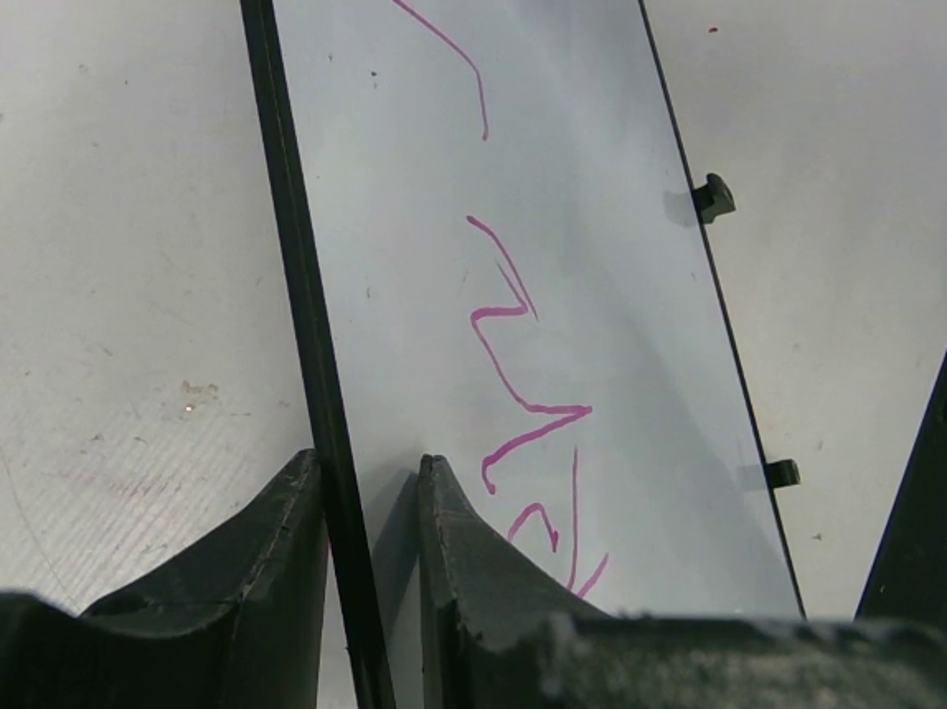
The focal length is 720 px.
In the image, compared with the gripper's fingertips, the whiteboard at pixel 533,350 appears higher.
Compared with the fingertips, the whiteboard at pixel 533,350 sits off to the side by 1.7 inches to the right.
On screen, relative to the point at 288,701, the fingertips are higher.
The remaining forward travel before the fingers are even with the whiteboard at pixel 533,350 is 2.2 inches.
